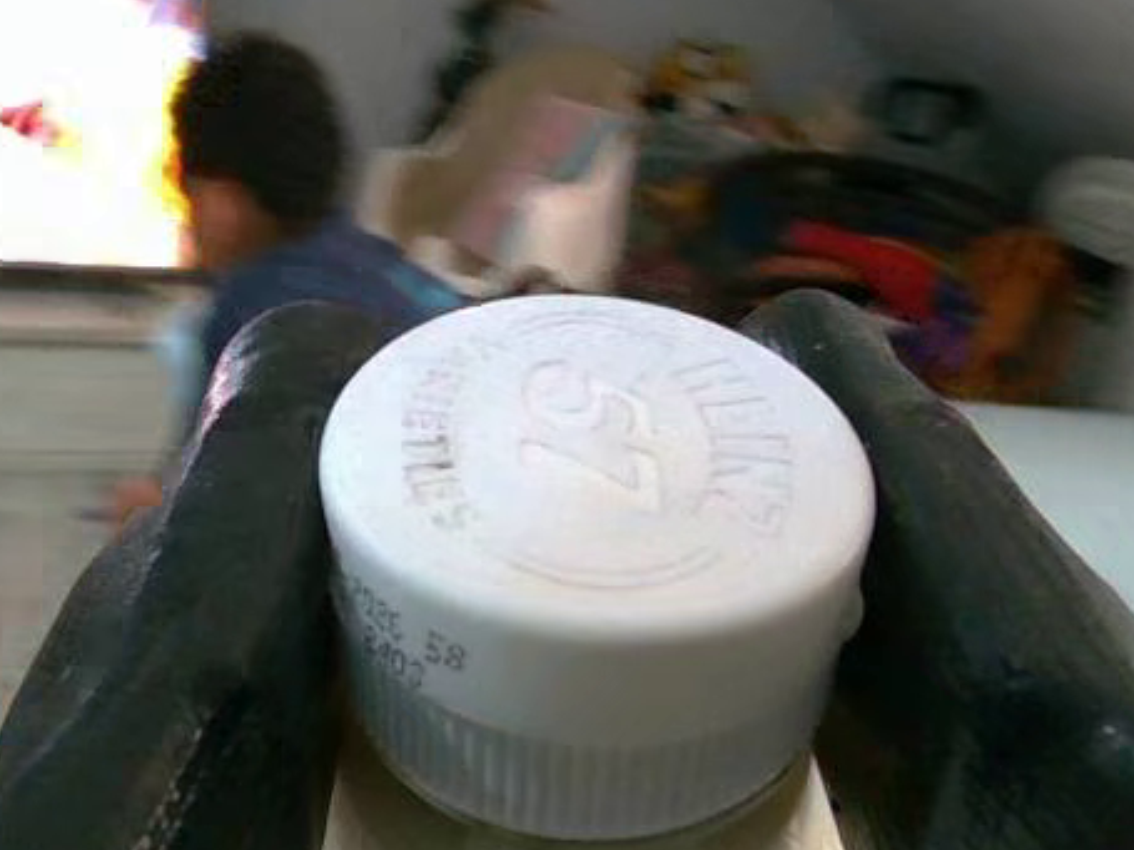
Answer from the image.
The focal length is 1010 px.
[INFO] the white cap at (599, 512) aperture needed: 31 mm
